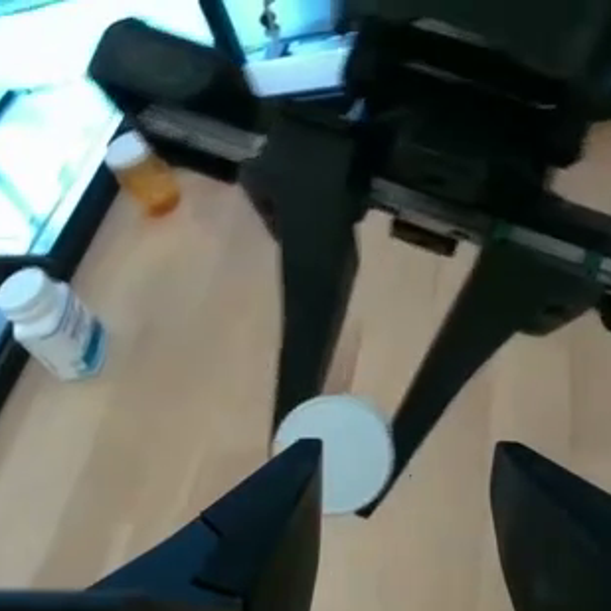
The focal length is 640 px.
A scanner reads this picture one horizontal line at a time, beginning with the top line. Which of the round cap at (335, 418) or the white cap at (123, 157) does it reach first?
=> the white cap
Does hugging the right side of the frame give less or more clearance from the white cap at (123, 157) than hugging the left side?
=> more
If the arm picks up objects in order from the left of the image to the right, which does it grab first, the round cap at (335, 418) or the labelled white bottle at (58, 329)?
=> the labelled white bottle
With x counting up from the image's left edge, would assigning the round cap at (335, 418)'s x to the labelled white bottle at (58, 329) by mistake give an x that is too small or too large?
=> too large
